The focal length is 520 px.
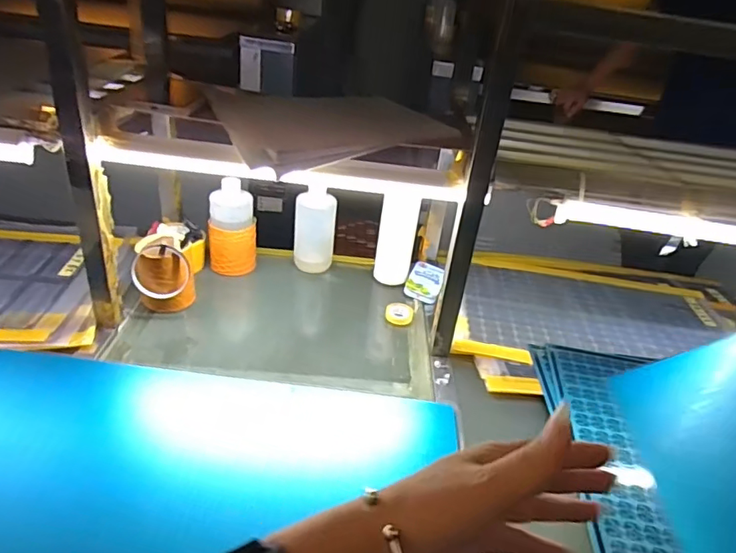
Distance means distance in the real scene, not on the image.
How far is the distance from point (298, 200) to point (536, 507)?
2.271 ft

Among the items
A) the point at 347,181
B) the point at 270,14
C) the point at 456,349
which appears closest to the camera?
the point at 456,349

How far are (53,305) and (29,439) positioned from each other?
26.7cm

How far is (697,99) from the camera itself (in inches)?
62.71

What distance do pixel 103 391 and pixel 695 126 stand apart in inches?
69.86

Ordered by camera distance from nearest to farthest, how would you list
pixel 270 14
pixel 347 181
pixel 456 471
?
pixel 456 471 < pixel 347 181 < pixel 270 14

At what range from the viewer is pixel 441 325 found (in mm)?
769

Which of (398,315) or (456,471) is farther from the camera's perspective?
(398,315)

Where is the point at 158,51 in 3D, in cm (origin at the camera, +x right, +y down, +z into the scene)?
(-33.5, -35.7, 83.7)

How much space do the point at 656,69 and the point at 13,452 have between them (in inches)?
74.40

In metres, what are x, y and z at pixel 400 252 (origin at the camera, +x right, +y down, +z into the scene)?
(0.059, -0.043, 0.951)

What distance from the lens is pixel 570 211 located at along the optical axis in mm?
681

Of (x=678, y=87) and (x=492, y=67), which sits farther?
(x=678, y=87)

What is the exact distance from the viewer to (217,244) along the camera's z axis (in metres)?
0.912

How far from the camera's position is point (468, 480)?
26.6cm

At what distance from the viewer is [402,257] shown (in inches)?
37.61

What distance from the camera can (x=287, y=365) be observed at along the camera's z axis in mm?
764

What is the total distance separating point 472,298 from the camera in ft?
3.128

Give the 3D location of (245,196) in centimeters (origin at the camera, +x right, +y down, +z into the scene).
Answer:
(-20.8, -13.6, 89.1)

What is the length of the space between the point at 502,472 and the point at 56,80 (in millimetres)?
636

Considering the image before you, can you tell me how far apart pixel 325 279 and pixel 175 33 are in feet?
3.854

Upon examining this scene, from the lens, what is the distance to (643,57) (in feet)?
5.446
